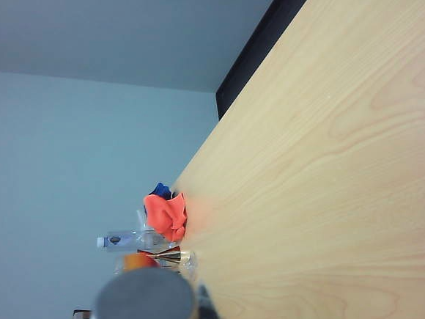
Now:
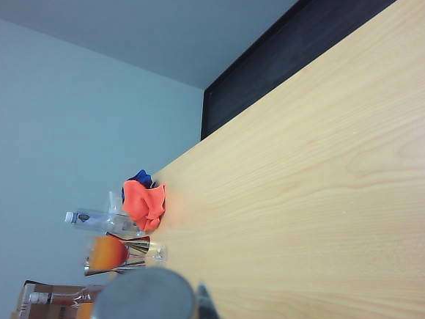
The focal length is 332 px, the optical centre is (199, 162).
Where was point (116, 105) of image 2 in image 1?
[133, 128]
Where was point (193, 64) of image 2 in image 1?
[199, 71]
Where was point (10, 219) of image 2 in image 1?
[57, 255]
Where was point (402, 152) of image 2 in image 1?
[374, 104]
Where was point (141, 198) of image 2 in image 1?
[163, 210]
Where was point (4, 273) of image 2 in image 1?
[61, 307]
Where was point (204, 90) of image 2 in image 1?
[215, 92]
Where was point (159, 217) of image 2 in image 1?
[183, 225]
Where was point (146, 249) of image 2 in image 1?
[179, 259]
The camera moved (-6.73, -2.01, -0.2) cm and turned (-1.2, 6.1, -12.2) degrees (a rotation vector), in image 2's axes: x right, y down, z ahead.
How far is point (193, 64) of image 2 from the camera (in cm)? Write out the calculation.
In image 1: (199, 71)
Lens distortion: small
With the camera's turn undone = (199, 71) rotated by (1.2, -6.1, 12.2) degrees = (184, 62)
Disparity in x = 184 - 193 = -9 px, too small to triangulate
Depth by eye ≈ 234.9 cm
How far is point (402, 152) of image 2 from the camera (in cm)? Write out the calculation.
In image 1: (374, 104)
Lens distortion: small
With the camera's turn undone = (374, 104) rotated by (1.2, -6.1, 12.2) degrees = (340, 133)
Disparity in x = 340 - 402 = -62 px
Pixels from centre = 340 - 199 = 141 px
Depth = (focal length × move right - pixels from centre × move ahead) / disparity = (332 × (-6.73) - 141 × (-0.2)) / (-62) = (-2234.36 - (-28.2)) / (-62) = -2206.16 / (-62) = 35.6 cm
